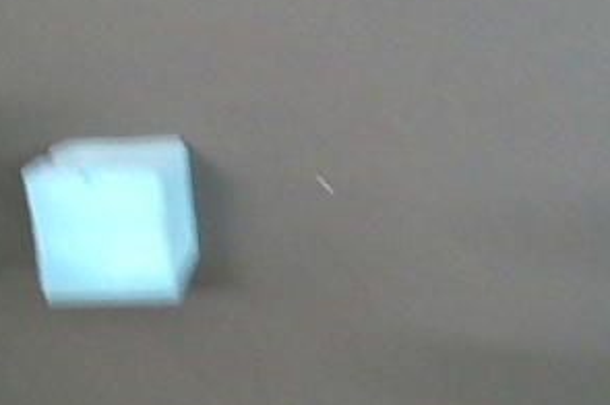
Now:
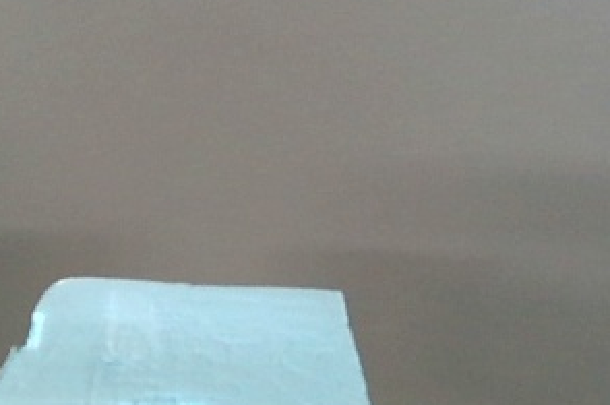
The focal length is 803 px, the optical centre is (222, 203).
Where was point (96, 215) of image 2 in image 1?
[318, 69]
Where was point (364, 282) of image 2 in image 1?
[555, 153]
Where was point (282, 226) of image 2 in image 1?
[485, 93]
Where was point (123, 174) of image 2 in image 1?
[347, 33]
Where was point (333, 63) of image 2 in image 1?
out of view
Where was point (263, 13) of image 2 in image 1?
out of view
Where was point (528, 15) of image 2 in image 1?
out of view
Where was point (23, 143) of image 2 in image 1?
out of view
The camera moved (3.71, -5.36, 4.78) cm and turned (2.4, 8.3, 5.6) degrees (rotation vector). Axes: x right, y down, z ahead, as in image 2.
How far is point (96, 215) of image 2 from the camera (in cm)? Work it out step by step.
Same point in image 1: (318, 69)
Lens distortion: small
With the camera's turn undone = (318, 69) rotated by (-2.4, -8.3, -5.6) degrees = (189, 101)
Parallax in y = 101 - 215 = -114 px
Pixels from centre = 101 - 203 = -102 px
Depth = (focal length * move down - pixels from centre * move ahead) / parallax = (803 * (-5.36) - (-102) * 4.78) / (-114) = (-4304.08 - (-487.56)) / (-114) = -3816.52 / (-114) = 33.5 cm
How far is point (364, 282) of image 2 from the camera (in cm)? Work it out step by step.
Same point in image 1: (555, 153)
Lens distortion: small
With the camera's turn undone = (555, 153) rotated by (-2.4, -8.3, -5.6) degrees = (421, 163)
Parallax in y = 163 - 282 = -119 px
Pixels from centre = 163 - 203 = -40 px
Depth = (focal length * move down - pixels from centre * move ahead) / parallax = (803 * (-5.36) - (-40) * 4.78) / (-119) = (-4304.08 - (-191.2)) / (-119) = -4112.88 / (-119) = 34.6 cm
